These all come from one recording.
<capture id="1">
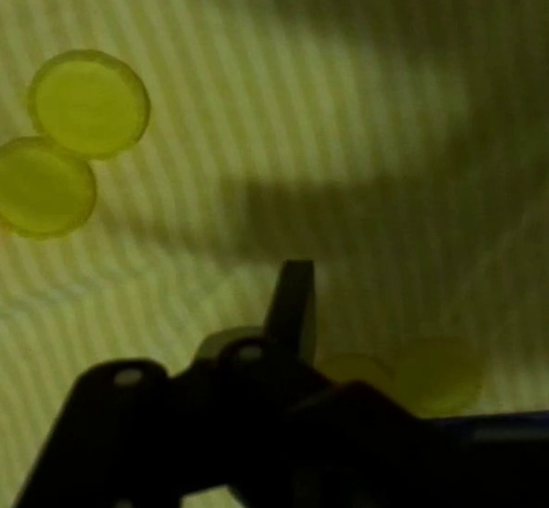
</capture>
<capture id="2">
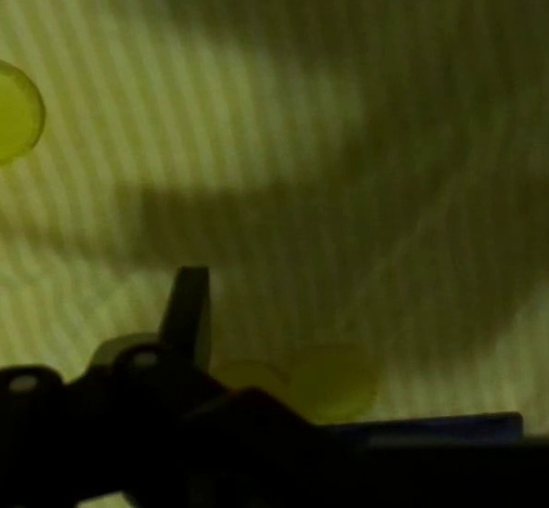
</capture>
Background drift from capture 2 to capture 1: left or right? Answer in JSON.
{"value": "right"}
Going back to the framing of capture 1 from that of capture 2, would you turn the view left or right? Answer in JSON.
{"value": "left"}
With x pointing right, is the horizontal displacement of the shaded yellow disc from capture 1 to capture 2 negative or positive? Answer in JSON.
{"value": "negative"}
